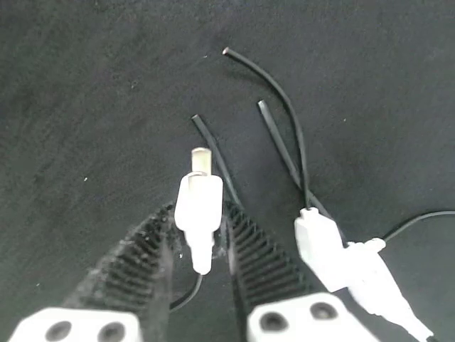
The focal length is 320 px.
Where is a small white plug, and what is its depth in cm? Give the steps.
Position in the image: (198, 206)
Edge pixels: (176, 207), (221, 213)
Apparent span = sqrt((221 - 176)^2 + (213 - 207)^2) = 45 px
Real span: about 1.8 cm
Distance = focal length * real span / apparent span = 320 * 1.8 / 45 = 12.8 cm
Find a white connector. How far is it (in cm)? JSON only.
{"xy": [320, 246], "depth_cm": 21.3}
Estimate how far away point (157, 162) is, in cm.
20.1
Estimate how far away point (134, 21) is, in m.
0.182
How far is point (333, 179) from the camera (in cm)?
23.6
